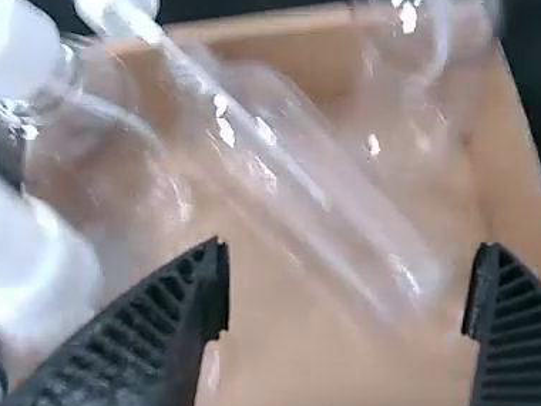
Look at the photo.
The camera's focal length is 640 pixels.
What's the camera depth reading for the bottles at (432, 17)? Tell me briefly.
About 15.6 centimeters from the camera.
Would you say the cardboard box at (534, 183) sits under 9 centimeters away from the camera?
no
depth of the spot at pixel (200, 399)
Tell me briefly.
Roughly 22.1 centimeters from the viewpoint.
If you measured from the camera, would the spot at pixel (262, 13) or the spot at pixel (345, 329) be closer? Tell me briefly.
Pretty sure it's the spot at pixel (345, 329).
